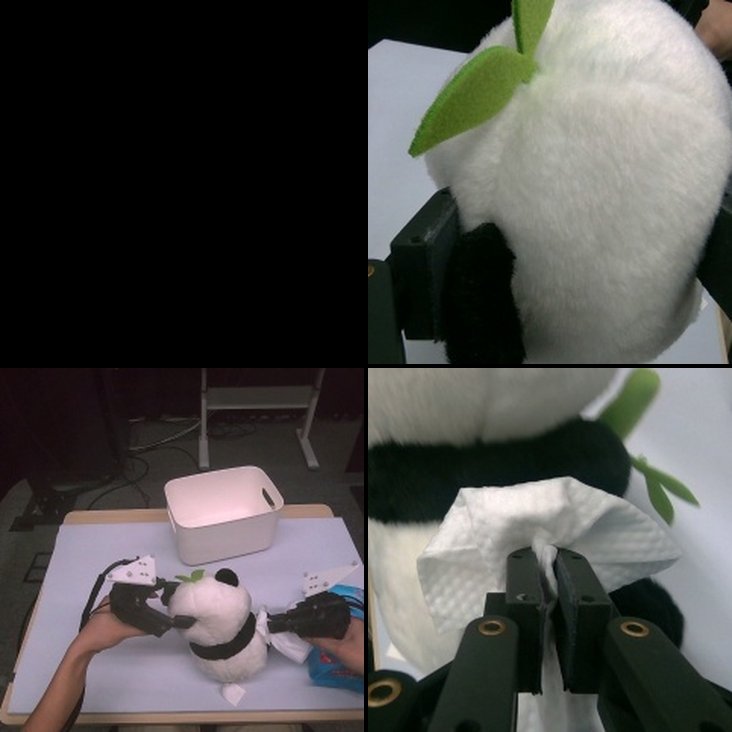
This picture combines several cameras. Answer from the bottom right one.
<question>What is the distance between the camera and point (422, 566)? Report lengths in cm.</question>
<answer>11.2 centimeters</answer>
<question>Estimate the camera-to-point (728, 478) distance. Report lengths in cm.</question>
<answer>26.9 centimeters</answer>
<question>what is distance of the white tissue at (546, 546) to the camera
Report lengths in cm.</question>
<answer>11.2 centimeters</answer>
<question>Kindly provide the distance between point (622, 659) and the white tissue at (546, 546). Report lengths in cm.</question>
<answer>5.5 centimeters</answer>
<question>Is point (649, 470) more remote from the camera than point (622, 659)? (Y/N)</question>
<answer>Y</answer>
